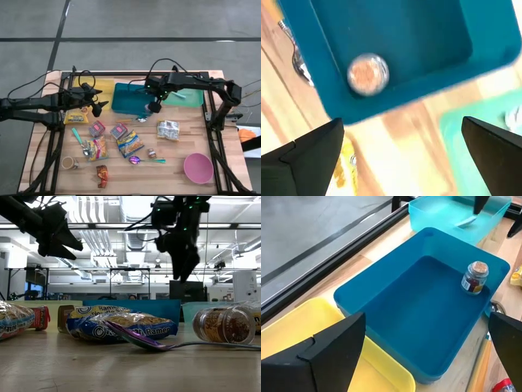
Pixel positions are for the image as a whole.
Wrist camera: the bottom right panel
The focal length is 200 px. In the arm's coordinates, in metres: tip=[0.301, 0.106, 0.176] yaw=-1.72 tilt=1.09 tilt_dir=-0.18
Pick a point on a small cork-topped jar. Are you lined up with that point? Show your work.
Small cork-topped jar: at (475, 278)
Where the gripper would land if it went straight down: (414, 386)
Gap right in the image ≈ 0.113 m
Gap up in the image ≈ 0.186 m
Image right, in the arm's axes = (cos(yaw), sin(yaw)) = (cos(-1.72), sin(-1.72)) = (-0.149, -0.989)
Image up, in the arm's axes = (-sin(yaw), cos(yaw)) = (0.989, -0.149)
Move = gap right · image right + gap up · image up = 0.113 · (-0.149, -0.989) + 0.186 · (0.989, -0.149) = (0.167, -0.139) m
New position = tip + move = (0.301, 0.106) + (0.167, -0.139) = (0.468, -0.033) m
Distance to move = √(0.167² + (-0.139)²) = 0.217 m
Lined up (within 0.02 m)? 0.217 ≥ 0.02, so no
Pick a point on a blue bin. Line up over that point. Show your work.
Blue bin: at (416, 305)
Where the gripper would land if it went straight down: (414, 386)
Gap right in the image ≈ 0.009 m
Gap up in the image ≈ 0.156 m
Image right, in the arm's axes = (cos(yaw), sin(yaw)) = (cos(-1.72), sin(-1.72)) = (-0.149, -0.989)
Image up, in the arm's axes = (-sin(yaw), cos(yaw)) = (0.989, -0.149)
Move = gap right · image right + gap up · image up = 0.009 · (-0.149, -0.989) + 0.156 · (0.989, -0.149) = (0.153, -0.032) m
New position = tip + move = (0.301, 0.106) + (0.153, -0.032) = (0.454, 0.074) m
Distance to move = √(0.153² + (-0.032)²) = 0.156 m
Lined up to begin with (within 0.02 m)? 0.156 ≥ 0.02, so no
